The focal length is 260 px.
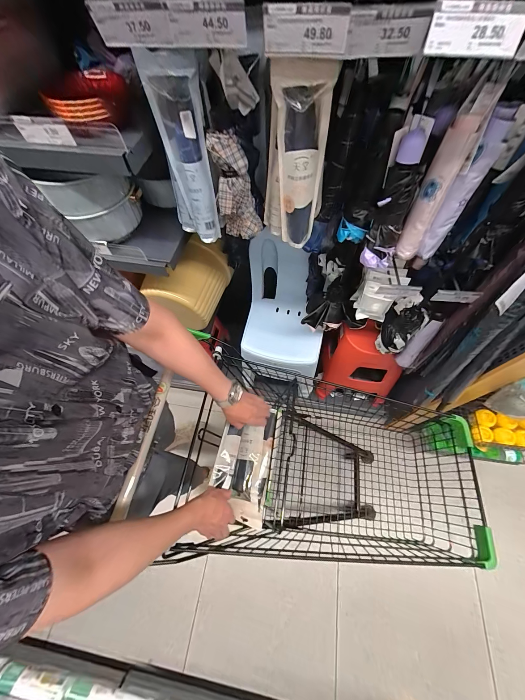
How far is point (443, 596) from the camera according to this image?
3.546ft

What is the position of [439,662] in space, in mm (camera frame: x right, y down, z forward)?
(673, 1185, 974)

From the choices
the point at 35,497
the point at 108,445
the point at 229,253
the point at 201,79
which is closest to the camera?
the point at 35,497

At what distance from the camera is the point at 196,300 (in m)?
0.849

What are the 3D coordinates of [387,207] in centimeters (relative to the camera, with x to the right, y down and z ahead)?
(24.5, -28.0, 50.3)

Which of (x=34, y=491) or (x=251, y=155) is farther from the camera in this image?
(x=251, y=155)

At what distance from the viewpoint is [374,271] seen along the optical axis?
2.339 ft

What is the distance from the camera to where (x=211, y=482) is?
667mm

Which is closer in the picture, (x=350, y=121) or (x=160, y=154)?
(x=350, y=121)

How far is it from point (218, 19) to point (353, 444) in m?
1.122

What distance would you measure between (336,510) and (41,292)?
99.9cm

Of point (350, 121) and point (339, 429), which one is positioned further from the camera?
point (339, 429)

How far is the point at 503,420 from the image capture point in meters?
0.920

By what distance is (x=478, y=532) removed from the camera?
609 millimetres

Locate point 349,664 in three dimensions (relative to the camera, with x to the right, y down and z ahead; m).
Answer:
(0.329, 1.199, 0.977)

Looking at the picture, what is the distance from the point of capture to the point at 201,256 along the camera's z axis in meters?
0.880

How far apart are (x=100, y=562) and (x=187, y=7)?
2.249ft

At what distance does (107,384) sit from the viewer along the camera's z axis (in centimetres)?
36.0

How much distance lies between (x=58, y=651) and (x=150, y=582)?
1.123ft

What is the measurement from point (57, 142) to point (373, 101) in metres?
0.604

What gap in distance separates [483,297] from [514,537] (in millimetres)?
1351

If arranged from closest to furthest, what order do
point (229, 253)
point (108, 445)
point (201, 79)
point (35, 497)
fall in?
1. point (35, 497)
2. point (108, 445)
3. point (201, 79)
4. point (229, 253)

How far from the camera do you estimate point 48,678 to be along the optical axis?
872mm
